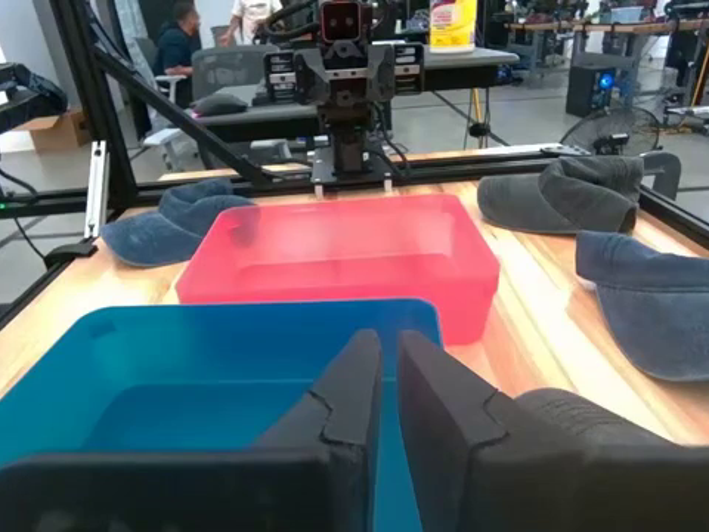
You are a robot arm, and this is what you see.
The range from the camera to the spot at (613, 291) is 41.0 cm.
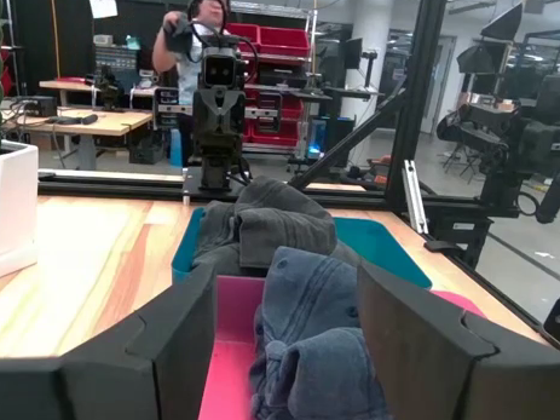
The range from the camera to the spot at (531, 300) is 239.0 cm.
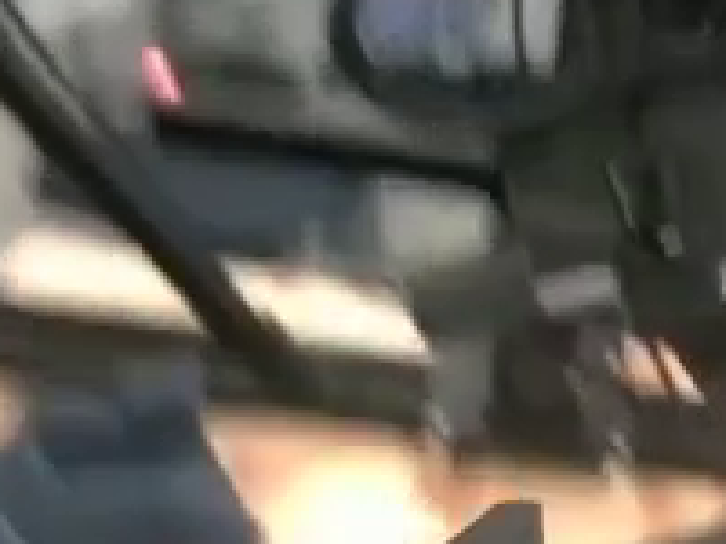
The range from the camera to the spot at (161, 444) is 60.9 cm.
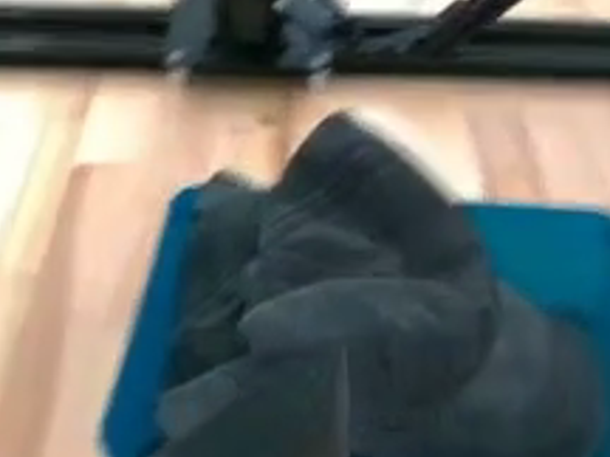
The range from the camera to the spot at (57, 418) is 48.5 cm.
